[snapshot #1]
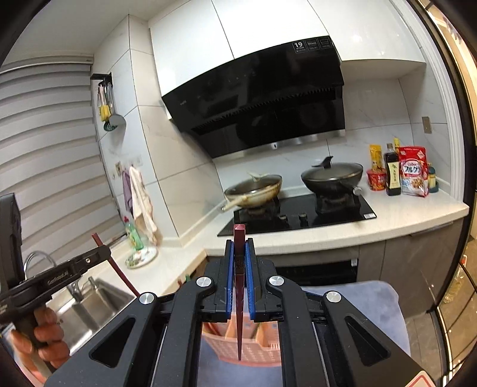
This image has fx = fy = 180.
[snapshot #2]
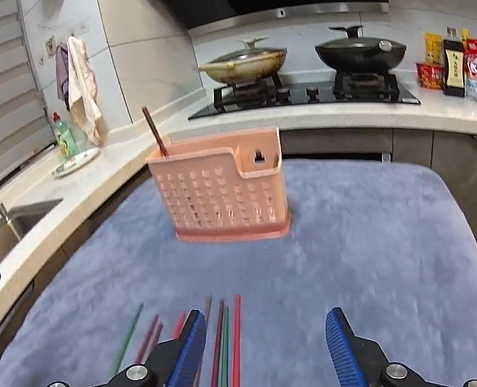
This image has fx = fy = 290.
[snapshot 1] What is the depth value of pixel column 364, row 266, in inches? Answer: Somewhere near 23.8 in.
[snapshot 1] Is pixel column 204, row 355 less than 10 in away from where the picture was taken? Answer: No
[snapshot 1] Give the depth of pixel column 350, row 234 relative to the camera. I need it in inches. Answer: Estimated at 23.2 in.
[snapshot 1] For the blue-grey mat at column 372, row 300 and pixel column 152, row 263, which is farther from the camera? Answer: Pixel column 152, row 263 is the more distant one.
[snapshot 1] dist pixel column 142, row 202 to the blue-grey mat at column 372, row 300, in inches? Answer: It's about 40.7 in.
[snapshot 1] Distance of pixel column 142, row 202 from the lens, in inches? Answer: Maybe 33.7 in.
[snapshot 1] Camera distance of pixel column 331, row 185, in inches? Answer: 28.5 in from the camera.
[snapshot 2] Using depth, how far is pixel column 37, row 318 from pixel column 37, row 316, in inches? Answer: That's roughly 0.2 in.
